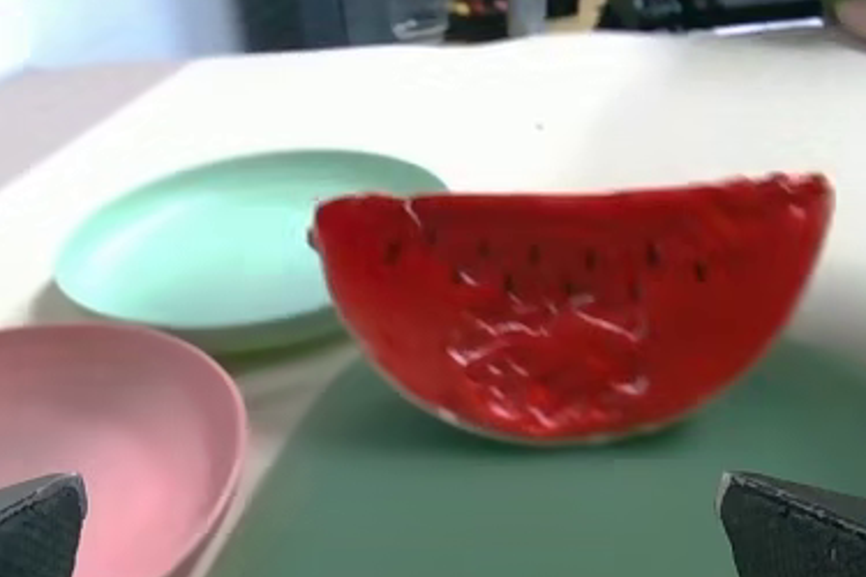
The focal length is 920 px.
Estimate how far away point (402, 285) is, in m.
0.294
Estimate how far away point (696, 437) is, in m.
0.299
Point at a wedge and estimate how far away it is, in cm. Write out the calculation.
Location: (573, 303)
Endpoints: (347, 325), (797, 302)
Size in pixels = √((797 - 347)² + (325 - 302)²) = 451 px
Actual size ≈ 13.7 cm
Distance from the camera = focal length · actual size / size in pixels = 920 · 13.7 / 451 = 27.9 cm
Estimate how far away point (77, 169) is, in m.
0.613
